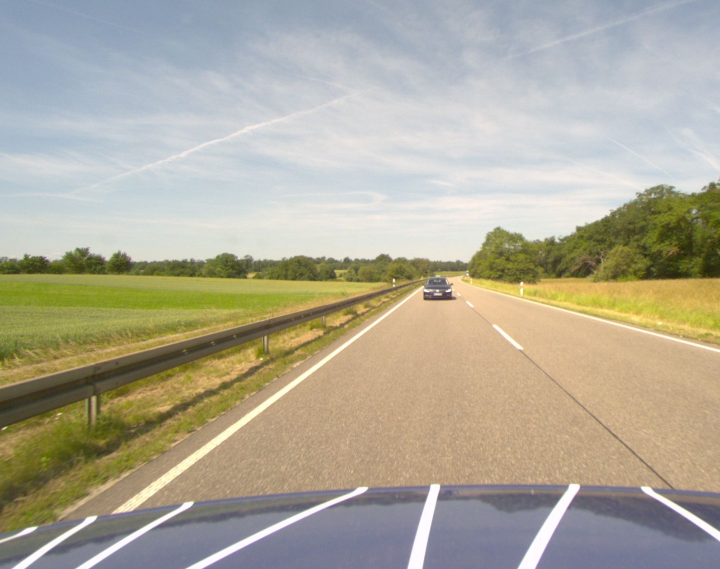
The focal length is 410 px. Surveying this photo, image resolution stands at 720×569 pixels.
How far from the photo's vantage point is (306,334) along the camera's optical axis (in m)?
12.8

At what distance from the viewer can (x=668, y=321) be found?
12.6 meters

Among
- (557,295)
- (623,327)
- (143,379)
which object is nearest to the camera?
(143,379)

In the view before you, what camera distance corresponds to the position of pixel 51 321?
28722mm

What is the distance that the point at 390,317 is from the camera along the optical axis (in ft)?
54.1

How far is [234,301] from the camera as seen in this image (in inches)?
2109

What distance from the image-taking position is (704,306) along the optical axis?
1286cm

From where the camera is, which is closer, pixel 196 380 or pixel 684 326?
pixel 196 380

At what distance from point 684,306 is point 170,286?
88216 mm

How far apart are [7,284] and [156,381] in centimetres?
9470

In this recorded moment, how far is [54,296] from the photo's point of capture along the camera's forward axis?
198 feet

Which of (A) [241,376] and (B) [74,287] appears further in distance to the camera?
(B) [74,287]

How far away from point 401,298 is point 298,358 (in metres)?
20.1

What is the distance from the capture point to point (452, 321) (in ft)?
47.0

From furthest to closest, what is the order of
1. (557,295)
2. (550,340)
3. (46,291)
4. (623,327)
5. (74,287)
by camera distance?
(74,287) > (46,291) > (557,295) > (623,327) > (550,340)

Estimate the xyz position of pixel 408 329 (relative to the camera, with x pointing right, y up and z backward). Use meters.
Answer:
(1.66, -1.40, -12.88)

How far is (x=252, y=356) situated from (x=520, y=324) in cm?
814

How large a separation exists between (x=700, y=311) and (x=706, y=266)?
76.5m

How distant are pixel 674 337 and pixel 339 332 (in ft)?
29.4

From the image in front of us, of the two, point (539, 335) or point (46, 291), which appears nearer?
point (539, 335)

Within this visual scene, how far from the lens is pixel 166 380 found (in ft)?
17.9

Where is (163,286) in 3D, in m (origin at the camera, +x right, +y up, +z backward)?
(-36.03, -0.39, -87.67)

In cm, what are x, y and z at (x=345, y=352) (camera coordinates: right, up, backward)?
(-20, -152, -944)
